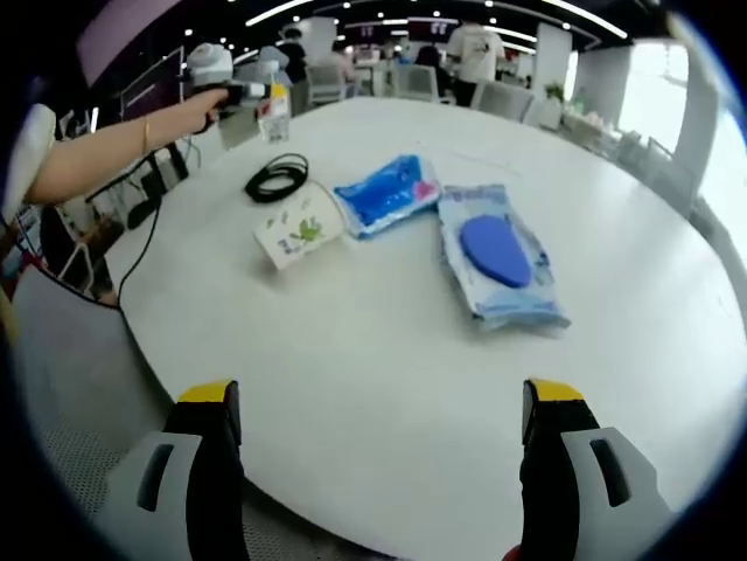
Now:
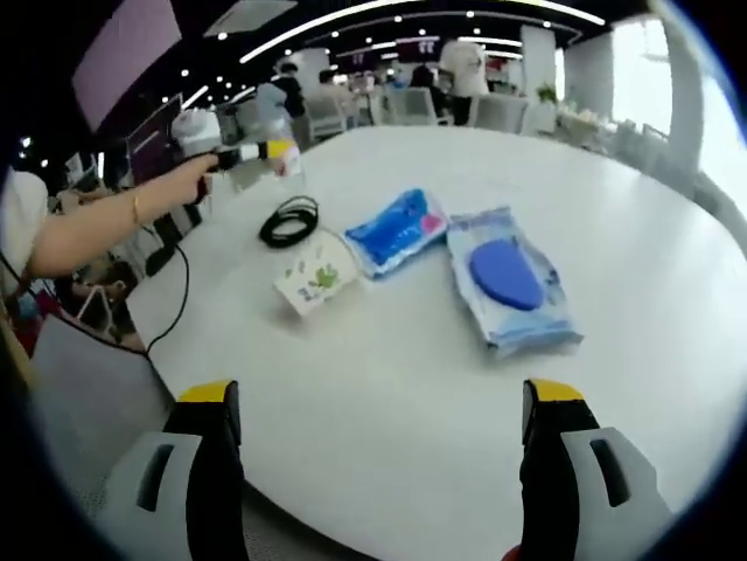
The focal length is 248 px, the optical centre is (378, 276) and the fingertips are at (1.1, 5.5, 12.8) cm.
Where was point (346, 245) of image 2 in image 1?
[334, 201]
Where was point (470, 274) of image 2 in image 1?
[460, 244]
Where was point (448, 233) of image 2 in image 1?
[440, 202]
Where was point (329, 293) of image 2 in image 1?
[311, 247]
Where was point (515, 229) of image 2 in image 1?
[508, 208]
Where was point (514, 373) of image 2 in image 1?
[498, 349]
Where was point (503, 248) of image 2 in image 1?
[495, 224]
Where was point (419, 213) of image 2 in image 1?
[412, 179]
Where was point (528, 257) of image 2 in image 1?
[519, 236]
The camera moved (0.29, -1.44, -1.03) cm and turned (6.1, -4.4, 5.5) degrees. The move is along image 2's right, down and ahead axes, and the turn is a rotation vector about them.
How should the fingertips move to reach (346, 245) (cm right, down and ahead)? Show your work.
Match in image 1: (334, 201)
Lens distortion: too large to triangulate
Estimated depth: about 24.3 cm
Right of the camera = (x - centre x) * depth / focal length = (346 - 378) * 24.3 / 248 = -3.1 cm
Down from the camera = (y - centre y) * depth / focal length = (245 - 276) * 24.3 / 248 = -3.0 cm
Offset = (right, down, depth) - fingertips = (-3.1, -3.0, 24.3) - (1.1, 5.5, 12.8) = (-4.2, -8.5, 11.5) cm
Is that point where the fingertips would close? no
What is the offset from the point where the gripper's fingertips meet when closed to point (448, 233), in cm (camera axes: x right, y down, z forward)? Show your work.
Match in image 1: (440, 202)
Lens distortion: too large to triangulate
Estimated depth: about 30.7 cm
Right of the camera: about 9.0 cm
Down from the camera: about -5.5 cm
Offset = (right, down, depth) - fingertips = (9.0, -5.5, 30.7) - (1.1, 5.5, 12.8) = (7.9, -11.0, 17.9) cm
Is that point where the fingertips would close? no
